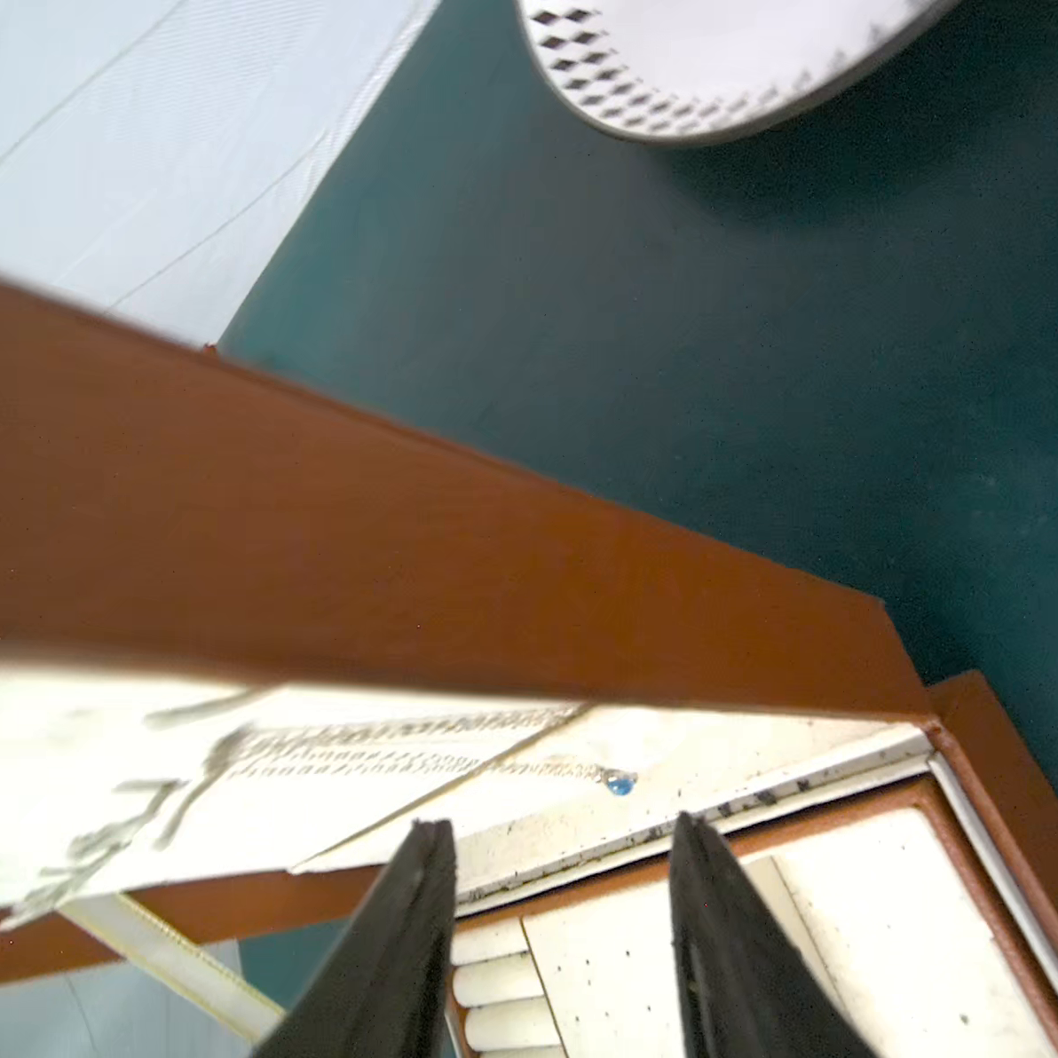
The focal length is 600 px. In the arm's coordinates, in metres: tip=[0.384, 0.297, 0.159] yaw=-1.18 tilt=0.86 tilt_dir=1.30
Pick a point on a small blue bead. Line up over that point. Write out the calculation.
Small blue bead: pixel (618, 782)
Going straight down, the gripper lands at: (770, 731)
Error right in the image ≈ -0.046 m
Error up in the image ≈ -0.024 m
Image right, in the arm's axes = (cos(yaw), sin(yaw)) = (cos(-1.18), sin(-1.18)) = (0.381, -0.925)
Image up, in the arm's axes = (-sin(yaw), cos(yaw)) = (0.925, 0.381)
Move = error right * image right + error up * image up = -0.046 * (0.381, -0.925) + (-0.024) * (0.925, 0.381) = (-0.040, 0.033) m
New position = tip + move = (0.384, 0.297) + (-0.040, 0.033) = (0.344, 0.330) m
Distance to move = sqrt((-0.040)^2 + 0.033^2) = 0.052 m
Lined up to begin with (within 0.02 m)? 0.052 >= 0.02, so no
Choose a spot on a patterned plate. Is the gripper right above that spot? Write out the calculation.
Patterned plate: pixel (710, 75)
Going straight down, the gripper lands at: (770, 731)
Error right in the image ≈ -0.042 m
Error up in the image ≈ 0.205 m
Image right, in the arm's axes = (cos(yaw), sin(yaw)) = (cos(-1.18), sin(-1.18)) = (0.381, -0.925)
Image up, in the arm's axes = (-sin(yaw), cos(yaw)) = (0.925, 0.381)
Move = error right * image right + error up * image up = -0.042 * (0.381, -0.925) + 0.205 * (0.925, 0.381) = (0.174, 0.117) m
New position = tip + move = (0.384, 0.297) + (0.174, 0.117) = (0.558, 0.414) m
Distance to move = sqrt(0.174^2 + 0.117^2) = 0.210 m
Lined up (within 0.02 m)? 0.210 >= 0.02, so no
